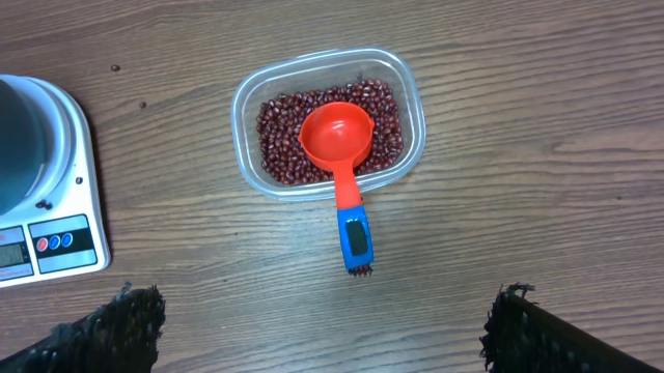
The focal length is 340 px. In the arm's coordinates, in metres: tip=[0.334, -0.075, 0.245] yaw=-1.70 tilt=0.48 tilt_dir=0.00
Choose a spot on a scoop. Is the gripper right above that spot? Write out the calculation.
Scoop: at (335, 136)
Spot straight below the gripper: (344, 240)
Error right in the picture ≈ -0.010 m
Error up in the picture ≈ 0.090 m
Picture right, in the arm's axes = (cos(yaw), sin(yaw)) = (cos(-1.70), sin(-1.70)) = (-0.129, -0.992)
Picture up, in the arm's axes = (-sin(yaw), cos(yaw)) = (0.992, -0.129)
Move = error right × picture right + error up × picture up = -0.010 × (-0.129, -0.992) + 0.090 × (0.992, -0.129) = (0.091, -0.002) m
Goal = tip + move = (0.334, -0.075) + (0.091, -0.002) = (0.425, -0.077) m
Length of the move = √(0.091² + (-0.002)²) = 0.091 m
Lined up (within 0.02 m)? 0.091 ≥ 0.02, so no
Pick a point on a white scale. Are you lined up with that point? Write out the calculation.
White scale: at (54, 247)
Spot straight below the gripper: (344, 240)
Error right in the picture ≈ -0.310 m
Error up in the picture ≈ -0.021 m
Picture right, in the arm's axes = (cos(yaw), sin(yaw)) = (cos(-1.70), sin(-1.70)) = (-0.129, -0.992)
Picture up, in the arm's axes = (-sin(yaw), cos(yaw)) = (0.992, -0.129)
Move = error right × picture right + error up × picture up = -0.310 × (-0.129, -0.992) + (-0.021) × (0.992, -0.129) = (0.019, 0.310) m
Goal = tip + move = (0.334, -0.075) + (0.019, 0.310) = (0.353, 0.235) m
Length of the move = √(0.019² + 0.310²) = 0.311 m
Lined up (within 0.02 m)? 0.311 ≥ 0.02, so no
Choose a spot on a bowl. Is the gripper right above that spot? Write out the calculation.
Bowl: at (319, 70)
Spot straight below the gripper: (344, 240)
Error right in the picture ≈ -0.024 m
Error up in the picture ≈ 0.143 m
Picture right, in the arm's axes = (cos(yaw), sin(yaw)) = (cos(-1.70), sin(-1.70)) = (-0.129, -0.992)
Picture up, in the arm's axes = (-sin(yaw), cos(yaw)) = (0.992, -0.129)
Move = error right × picture right + error up × picture up = -0.024 × (-0.129, -0.992) + 0.143 × (0.992, -0.129) = (0.145, 0.005) m
Goal = tip + move = (0.334, -0.075) + (0.145, 0.005) = (0.479, -0.070) m
Length of the move = √(0.145² + 0.005²) = 0.145 m
Lined up (within 0.02 m)? 0.145 ≥ 0.02, so no
